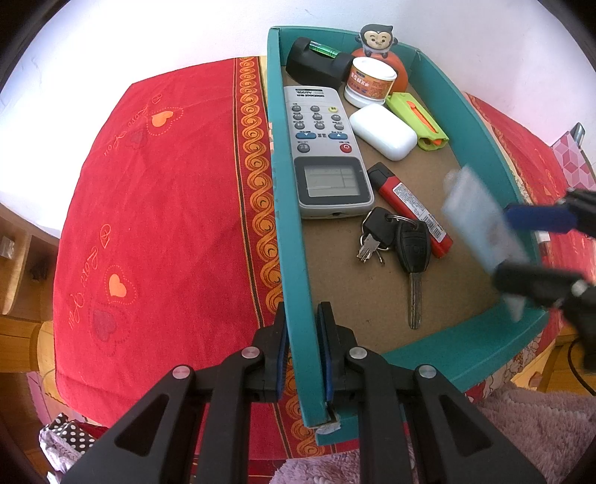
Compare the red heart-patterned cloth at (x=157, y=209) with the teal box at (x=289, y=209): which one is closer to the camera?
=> The teal box.
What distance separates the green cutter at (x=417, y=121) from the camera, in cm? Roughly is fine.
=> Roughly 17cm.
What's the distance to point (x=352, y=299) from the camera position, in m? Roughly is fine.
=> Roughly 0.13m.
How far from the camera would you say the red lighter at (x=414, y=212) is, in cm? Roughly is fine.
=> Roughly 14cm.
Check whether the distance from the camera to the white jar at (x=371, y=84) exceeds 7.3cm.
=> Yes.
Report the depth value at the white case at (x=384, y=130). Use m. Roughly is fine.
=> Roughly 0.15m.
